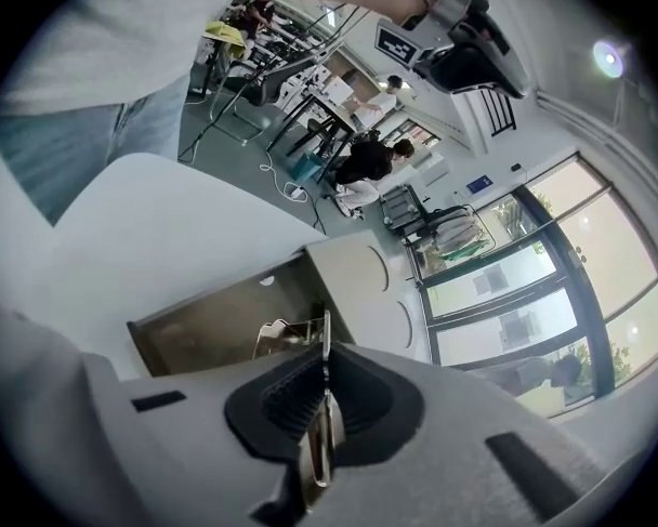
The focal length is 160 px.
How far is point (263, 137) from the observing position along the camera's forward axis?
1.484 meters

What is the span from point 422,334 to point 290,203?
9.054ft

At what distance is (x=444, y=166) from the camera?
116.41 inches

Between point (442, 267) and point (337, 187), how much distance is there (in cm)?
251.3

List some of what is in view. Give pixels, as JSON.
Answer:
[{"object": "open box", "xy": [185, 323]}]

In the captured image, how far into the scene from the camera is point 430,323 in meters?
2.584

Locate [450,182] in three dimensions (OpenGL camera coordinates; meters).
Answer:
(2.718, 1.814, -2.901)

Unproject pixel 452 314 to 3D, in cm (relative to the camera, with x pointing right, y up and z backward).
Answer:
(215.0, -88.4, -235.1)

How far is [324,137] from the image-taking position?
4.904ft

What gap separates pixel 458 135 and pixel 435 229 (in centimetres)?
314.1

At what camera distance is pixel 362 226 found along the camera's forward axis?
2329mm

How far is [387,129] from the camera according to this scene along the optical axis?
5.475m

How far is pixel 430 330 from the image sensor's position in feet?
8.297

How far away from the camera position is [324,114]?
11.778 feet

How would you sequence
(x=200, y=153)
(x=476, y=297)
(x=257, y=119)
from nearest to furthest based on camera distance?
(x=200, y=153) < (x=257, y=119) < (x=476, y=297)

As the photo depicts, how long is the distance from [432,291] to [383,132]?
6750 millimetres

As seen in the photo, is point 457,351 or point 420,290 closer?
point 457,351

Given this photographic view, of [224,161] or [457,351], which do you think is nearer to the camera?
[224,161]
